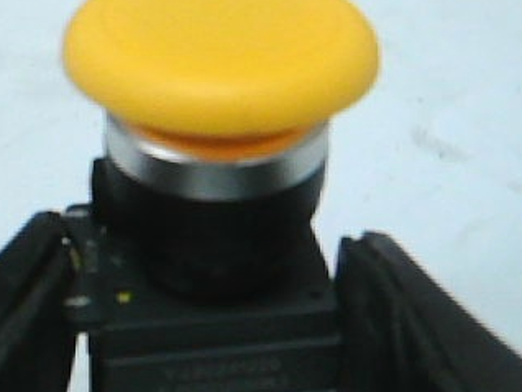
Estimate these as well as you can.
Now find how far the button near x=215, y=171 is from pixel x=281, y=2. 2.4 centimeters
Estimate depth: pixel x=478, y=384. 8.3 centimeters
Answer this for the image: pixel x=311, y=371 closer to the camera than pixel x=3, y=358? no
